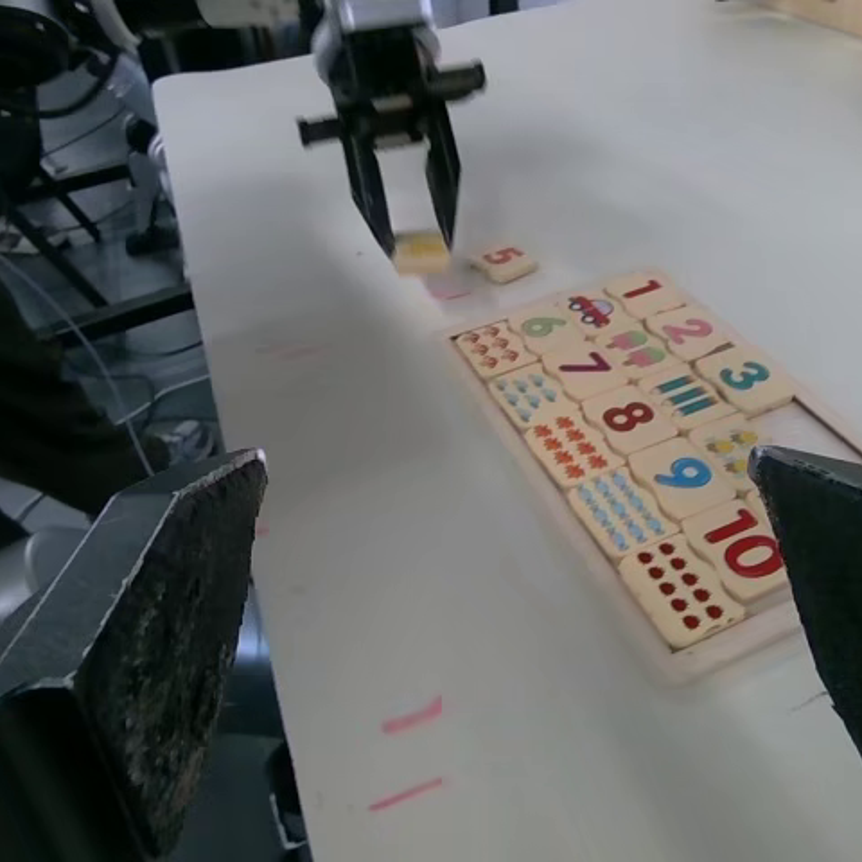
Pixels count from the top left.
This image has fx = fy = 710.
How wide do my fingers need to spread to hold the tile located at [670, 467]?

Approx. 3.2cm

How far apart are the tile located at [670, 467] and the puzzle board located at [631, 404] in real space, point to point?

Approx. 3.8cm

